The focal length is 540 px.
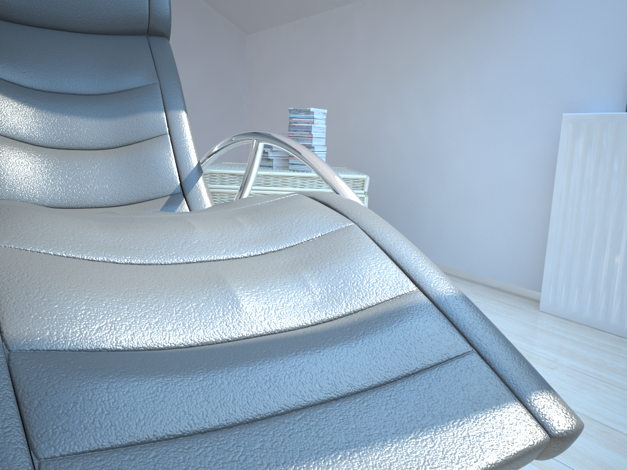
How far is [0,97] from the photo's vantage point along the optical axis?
1453mm

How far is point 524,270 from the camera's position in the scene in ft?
7.99

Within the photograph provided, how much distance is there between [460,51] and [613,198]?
1.11 meters

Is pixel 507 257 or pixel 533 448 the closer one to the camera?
pixel 533 448

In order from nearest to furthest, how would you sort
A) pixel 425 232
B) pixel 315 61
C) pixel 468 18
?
pixel 468 18 < pixel 425 232 < pixel 315 61

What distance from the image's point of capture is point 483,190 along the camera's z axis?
2.60m

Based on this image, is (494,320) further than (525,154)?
No

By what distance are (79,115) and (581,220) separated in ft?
5.88

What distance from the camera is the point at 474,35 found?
2.60m

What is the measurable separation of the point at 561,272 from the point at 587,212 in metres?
0.26

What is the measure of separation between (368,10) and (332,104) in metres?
0.63

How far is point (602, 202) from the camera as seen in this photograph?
2.00 meters

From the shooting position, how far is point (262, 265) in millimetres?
772

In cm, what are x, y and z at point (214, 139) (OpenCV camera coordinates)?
(-83, -81, 456)

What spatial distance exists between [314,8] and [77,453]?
3628 millimetres

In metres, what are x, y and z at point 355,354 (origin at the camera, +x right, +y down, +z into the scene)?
(0.05, 0.14, 0.63)

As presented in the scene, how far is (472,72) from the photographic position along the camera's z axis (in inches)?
103

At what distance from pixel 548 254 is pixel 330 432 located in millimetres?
1908

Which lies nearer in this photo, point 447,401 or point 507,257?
point 447,401

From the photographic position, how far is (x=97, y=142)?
61.6 inches

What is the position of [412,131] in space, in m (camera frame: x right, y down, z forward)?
(0.55, -0.57, 2.98)

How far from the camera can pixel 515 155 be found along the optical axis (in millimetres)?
2442

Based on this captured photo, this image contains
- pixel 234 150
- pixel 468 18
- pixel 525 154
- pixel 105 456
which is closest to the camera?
pixel 105 456
